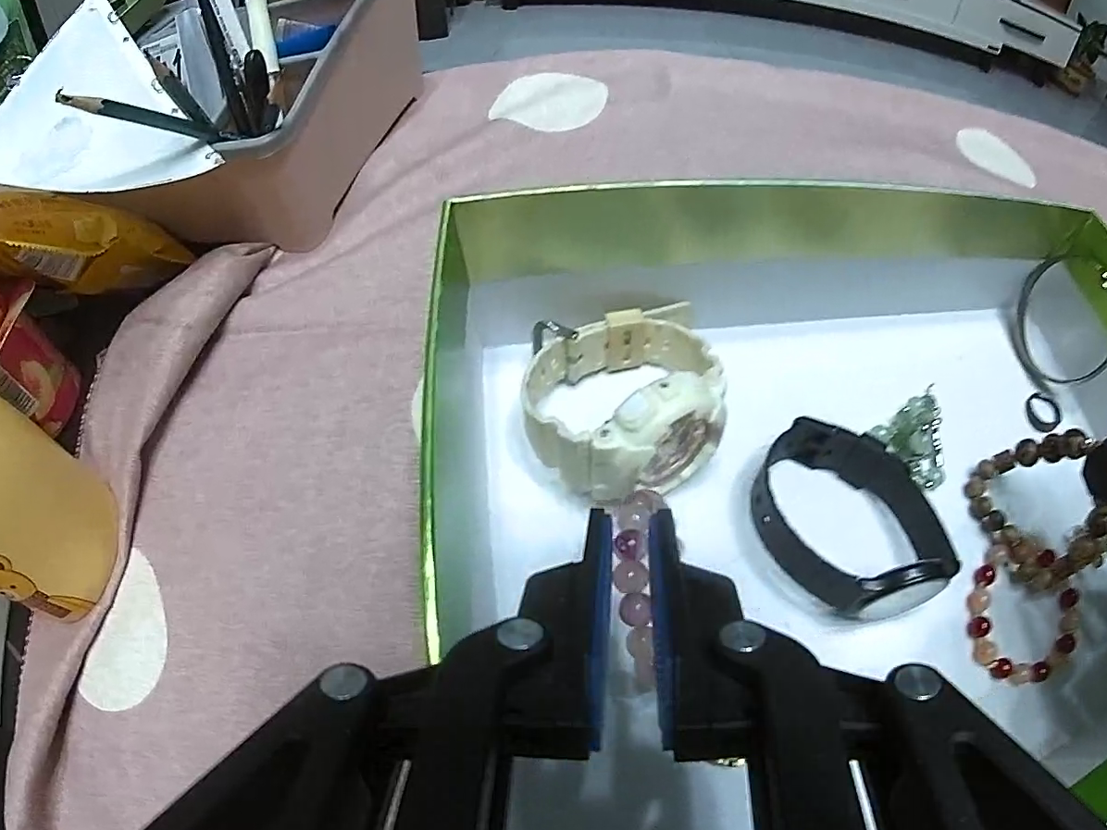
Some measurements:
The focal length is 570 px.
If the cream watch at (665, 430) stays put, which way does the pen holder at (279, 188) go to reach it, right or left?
right

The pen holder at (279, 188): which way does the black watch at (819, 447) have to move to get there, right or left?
left

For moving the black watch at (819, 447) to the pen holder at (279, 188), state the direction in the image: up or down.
up

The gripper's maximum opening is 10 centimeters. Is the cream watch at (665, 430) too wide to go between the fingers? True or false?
False

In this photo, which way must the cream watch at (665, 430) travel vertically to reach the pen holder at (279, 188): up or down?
up

